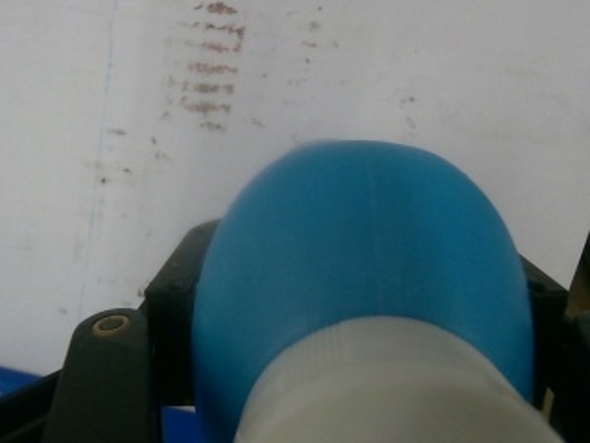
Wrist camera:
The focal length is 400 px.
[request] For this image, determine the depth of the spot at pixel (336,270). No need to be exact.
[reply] 7 cm
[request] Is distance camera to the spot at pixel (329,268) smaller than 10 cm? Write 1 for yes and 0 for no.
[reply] 1
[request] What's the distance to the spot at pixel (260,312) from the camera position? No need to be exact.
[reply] 7 cm
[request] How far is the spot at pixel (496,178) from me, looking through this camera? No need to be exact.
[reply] 23 cm
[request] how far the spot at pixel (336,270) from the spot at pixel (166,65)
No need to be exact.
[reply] 21 cm
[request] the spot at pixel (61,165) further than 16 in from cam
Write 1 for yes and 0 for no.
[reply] 0
